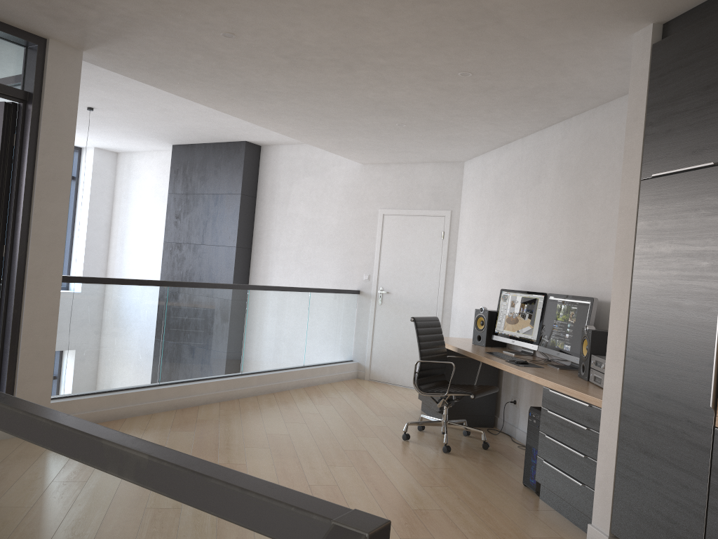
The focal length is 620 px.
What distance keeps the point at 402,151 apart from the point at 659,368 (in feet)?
14.8

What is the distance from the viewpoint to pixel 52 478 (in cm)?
109

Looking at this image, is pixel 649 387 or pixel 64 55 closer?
pixel 649 387

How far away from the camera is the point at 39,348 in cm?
430

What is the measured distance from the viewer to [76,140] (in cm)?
980

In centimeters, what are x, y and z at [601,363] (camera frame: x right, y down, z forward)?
(146, 56, 375)

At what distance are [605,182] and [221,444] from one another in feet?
10.9

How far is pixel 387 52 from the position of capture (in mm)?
3911

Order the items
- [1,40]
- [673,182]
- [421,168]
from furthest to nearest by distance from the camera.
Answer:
[421,168] > [1,40] > [673,182]

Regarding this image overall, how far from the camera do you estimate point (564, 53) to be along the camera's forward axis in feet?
12.0

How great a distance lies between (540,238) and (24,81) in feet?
13.4

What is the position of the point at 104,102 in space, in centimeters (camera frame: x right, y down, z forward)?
(-293, -191, 714)

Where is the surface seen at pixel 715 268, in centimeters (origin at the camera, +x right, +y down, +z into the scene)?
(150, 0, 261)

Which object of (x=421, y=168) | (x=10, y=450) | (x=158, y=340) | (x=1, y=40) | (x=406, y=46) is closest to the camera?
(x=10, y=450)

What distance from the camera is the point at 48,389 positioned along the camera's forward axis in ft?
14.4

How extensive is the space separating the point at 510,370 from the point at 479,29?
2.26m

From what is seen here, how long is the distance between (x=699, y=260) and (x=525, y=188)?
3021 millimetres

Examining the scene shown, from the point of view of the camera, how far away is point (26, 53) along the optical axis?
424 cm

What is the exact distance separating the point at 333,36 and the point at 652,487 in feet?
9.70

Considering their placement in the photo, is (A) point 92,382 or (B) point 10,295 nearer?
(B) point 10,295

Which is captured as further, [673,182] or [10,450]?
[673,182]

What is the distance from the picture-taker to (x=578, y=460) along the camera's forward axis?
11.3 feet

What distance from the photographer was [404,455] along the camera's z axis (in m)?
4.59
